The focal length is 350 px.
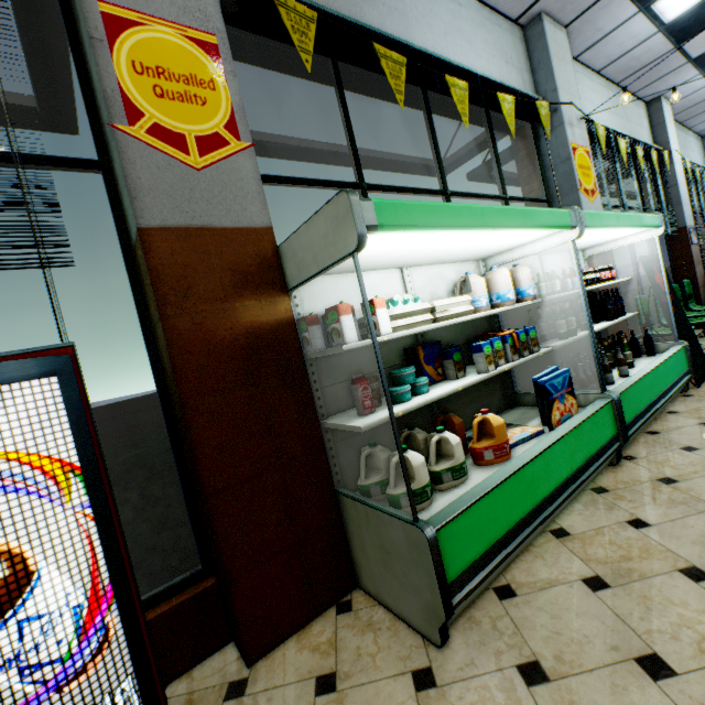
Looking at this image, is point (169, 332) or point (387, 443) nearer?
point (169, 332)

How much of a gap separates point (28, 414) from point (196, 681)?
1.58 metres

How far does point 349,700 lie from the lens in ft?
4.87

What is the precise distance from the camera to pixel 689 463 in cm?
264

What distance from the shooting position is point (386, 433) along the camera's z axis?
8.31 ft

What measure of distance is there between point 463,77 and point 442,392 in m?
3.37

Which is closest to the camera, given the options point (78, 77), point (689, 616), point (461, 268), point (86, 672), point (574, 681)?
point (86, 672)

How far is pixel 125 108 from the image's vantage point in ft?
5.59

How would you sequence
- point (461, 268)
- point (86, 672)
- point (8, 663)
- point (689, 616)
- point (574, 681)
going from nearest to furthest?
point (8, 663) < point (86, 672) < point (574, 681) < point (689, 616) < point (461, 268)

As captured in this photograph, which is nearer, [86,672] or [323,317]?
[86,672]

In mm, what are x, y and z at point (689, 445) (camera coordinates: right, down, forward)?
(2767, 765, 2898)

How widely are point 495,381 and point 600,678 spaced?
7.35 ft

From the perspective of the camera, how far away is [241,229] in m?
1.97

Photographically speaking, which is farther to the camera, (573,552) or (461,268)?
(461,268)

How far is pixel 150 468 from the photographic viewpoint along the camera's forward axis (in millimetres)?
2018

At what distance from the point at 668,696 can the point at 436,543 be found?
0.88 metres

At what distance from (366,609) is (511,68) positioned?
19.3 feet

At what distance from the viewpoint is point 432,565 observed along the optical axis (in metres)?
1.54

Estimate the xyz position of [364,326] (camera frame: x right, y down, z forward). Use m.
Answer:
(0.08, -0.17, 2.32)

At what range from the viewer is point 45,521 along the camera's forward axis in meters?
1.14

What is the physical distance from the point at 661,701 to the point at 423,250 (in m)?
2.27

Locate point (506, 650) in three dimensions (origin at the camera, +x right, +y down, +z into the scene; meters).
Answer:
(0.67, 1.30, 1.54)

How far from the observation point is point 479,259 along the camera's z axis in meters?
3.31
